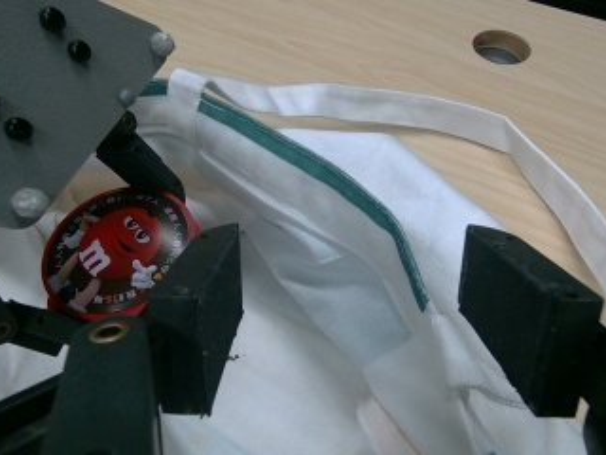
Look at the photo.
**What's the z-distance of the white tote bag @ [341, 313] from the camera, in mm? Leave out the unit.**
190

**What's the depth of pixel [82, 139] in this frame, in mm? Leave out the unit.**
134

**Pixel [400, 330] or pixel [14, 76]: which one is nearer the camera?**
pixel [14, 76]

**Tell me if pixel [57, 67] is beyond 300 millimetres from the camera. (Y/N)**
N

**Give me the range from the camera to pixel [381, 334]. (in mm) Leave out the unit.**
178

